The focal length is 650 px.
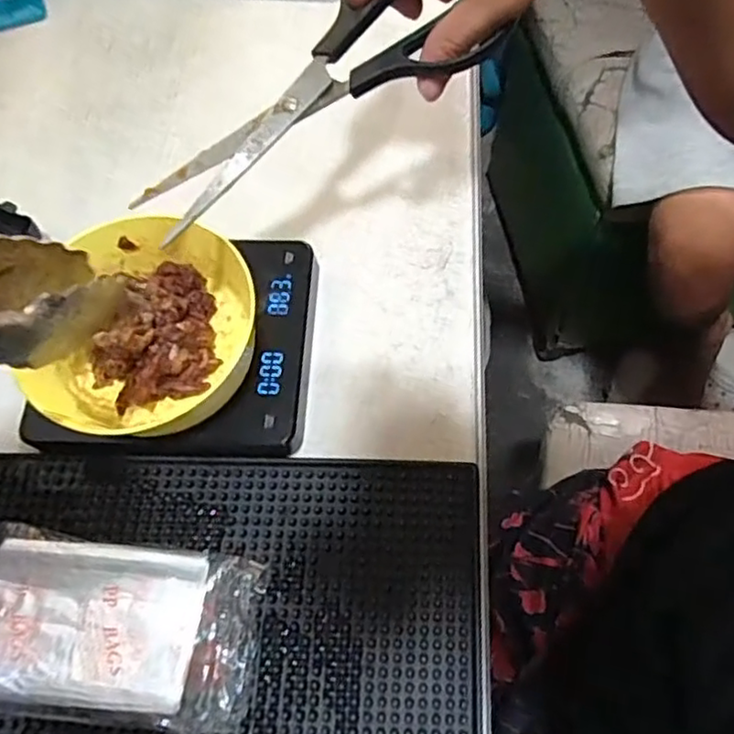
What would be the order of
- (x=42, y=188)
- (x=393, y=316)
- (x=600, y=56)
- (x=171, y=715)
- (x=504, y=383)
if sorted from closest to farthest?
(x=171, y=715), (x=393, y=316), (x=42, y=188), (x=600, y=56), (x=504, y=383)

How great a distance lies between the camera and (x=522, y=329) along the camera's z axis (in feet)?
3.80

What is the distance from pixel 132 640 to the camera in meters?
0.32

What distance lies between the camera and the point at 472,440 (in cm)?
35.9

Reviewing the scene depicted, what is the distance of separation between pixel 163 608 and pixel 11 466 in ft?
0.41

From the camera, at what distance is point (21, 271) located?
0.913ft

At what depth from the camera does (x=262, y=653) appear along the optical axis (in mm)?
329

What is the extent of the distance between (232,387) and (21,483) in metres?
0.12

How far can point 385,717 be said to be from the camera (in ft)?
1.04

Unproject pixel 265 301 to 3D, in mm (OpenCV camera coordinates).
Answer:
(-56, -40, 382)

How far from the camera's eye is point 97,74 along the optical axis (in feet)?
1.60

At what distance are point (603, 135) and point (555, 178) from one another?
0.356ft

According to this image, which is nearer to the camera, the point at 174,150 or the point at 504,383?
the point at 174,150

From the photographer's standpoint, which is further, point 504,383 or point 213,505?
point 504,383

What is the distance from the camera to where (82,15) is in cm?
50.7

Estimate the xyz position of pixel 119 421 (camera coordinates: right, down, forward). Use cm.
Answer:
(-12.7, 2.7, 35.7)

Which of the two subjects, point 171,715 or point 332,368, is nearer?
point 171,715

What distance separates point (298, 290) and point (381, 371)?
2.68 inches

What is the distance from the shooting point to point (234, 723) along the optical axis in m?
0.32

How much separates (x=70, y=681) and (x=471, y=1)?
1.149 ft

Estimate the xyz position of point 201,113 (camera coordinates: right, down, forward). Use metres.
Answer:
(-0.114, -0.182, 0.462)

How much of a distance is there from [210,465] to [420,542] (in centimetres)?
12.2

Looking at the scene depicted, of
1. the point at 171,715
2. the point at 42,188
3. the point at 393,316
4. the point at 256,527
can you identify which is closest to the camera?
the point at 171,715
